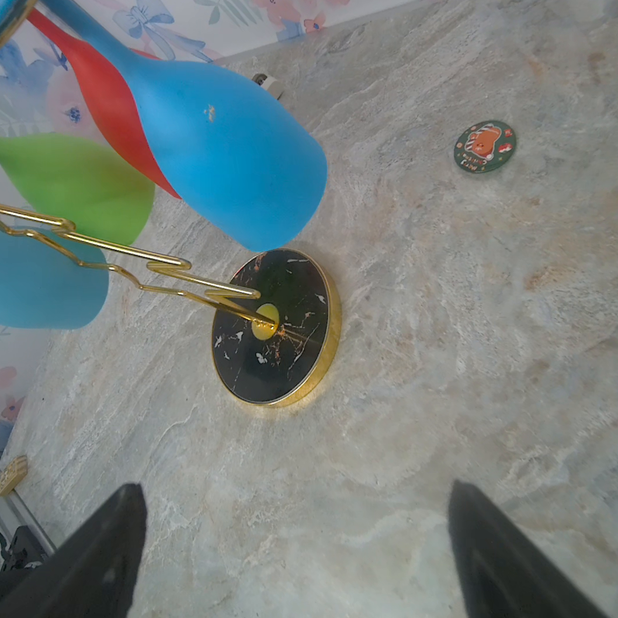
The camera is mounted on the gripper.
distance, fingertips to the small round sticker	13.5 inches
